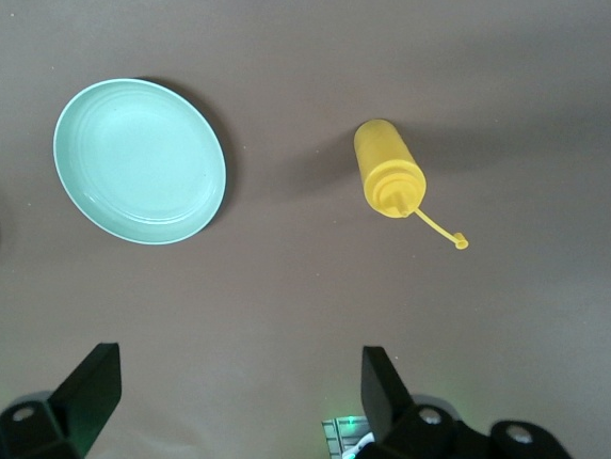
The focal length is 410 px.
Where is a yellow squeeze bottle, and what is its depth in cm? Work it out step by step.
Position in the image: (394, 181)
Opposite edges: (376, 210), (425, 179)
Size in the image = sqrt((425 - 376)^2 + (210 - 179)^2) = 58 px
Physical size ≈ 4.5 cm
Distance = focal length * physical size / size in the image = 410 * 4.5 / 58 = 31.8 cm
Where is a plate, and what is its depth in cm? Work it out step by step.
Position in the image: (140, 160)
Opposite edges: (74, 96), (204, 226)
Size in the image = sqrt((204 - 74)^2 + (226 - 96)^2) = 184 px
Physical size ≈ 20.6 cm
Distance = focal length * physical size / size in the image = 410 * 20.6 / 184 = 45.9 cm
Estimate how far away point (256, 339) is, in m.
0.623
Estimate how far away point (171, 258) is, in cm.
56.5
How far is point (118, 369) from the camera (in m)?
0.155
